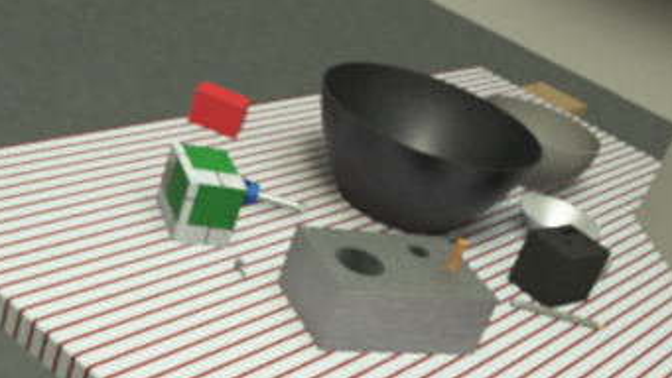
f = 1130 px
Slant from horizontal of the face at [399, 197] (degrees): 61
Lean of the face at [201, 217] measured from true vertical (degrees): 0
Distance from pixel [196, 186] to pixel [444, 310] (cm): 24.2
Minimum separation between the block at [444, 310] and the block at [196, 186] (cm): 6.1
